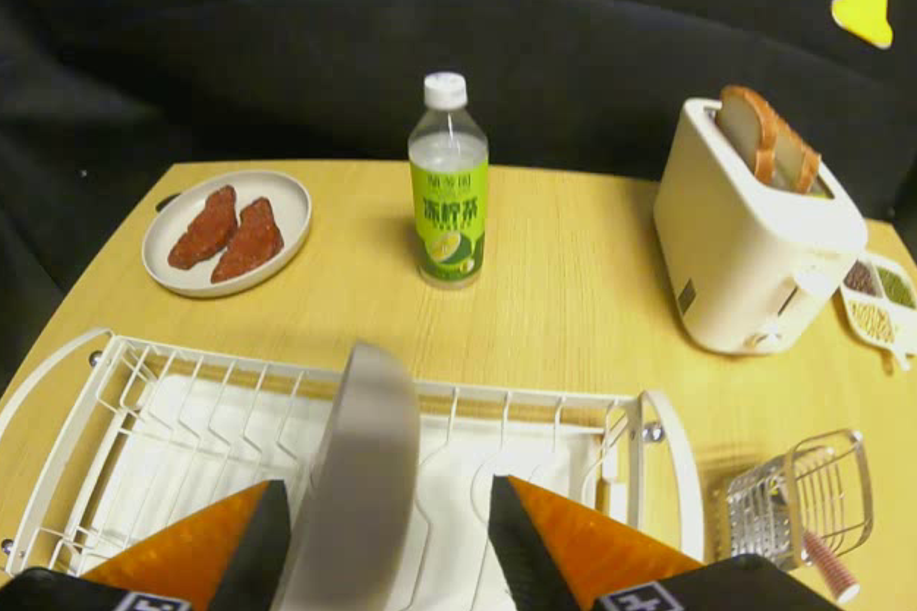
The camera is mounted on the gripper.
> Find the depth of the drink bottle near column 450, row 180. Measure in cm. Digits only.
32.7
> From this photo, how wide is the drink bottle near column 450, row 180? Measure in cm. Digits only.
5.5
